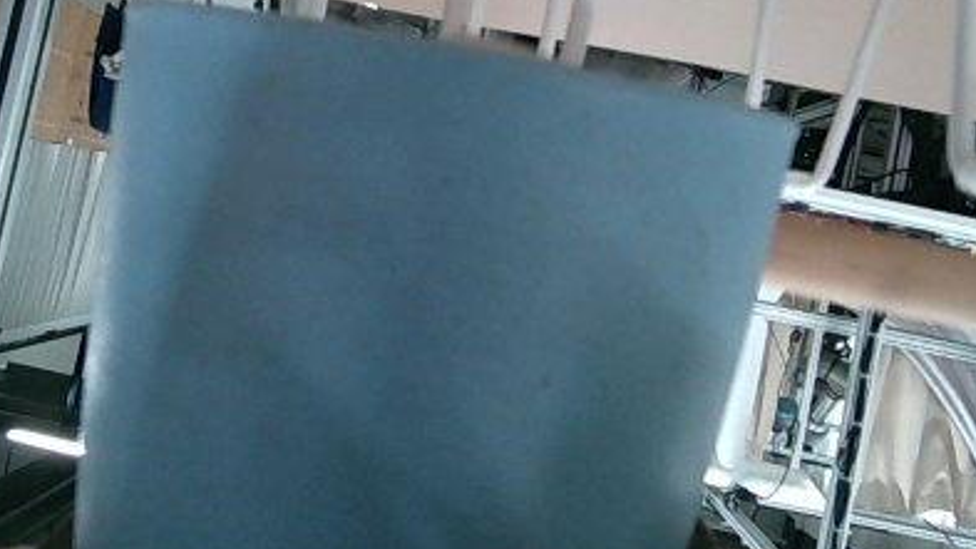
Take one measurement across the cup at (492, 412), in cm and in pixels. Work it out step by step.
Real span ≈ 6.9 cm
Endpoints: (91, 365), (715, 438)
Apparent span = √((715 - 91)² + (438 - 365)²) = 628 px
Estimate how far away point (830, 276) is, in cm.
16.6
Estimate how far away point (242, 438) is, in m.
0.098
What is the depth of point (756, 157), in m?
0.100
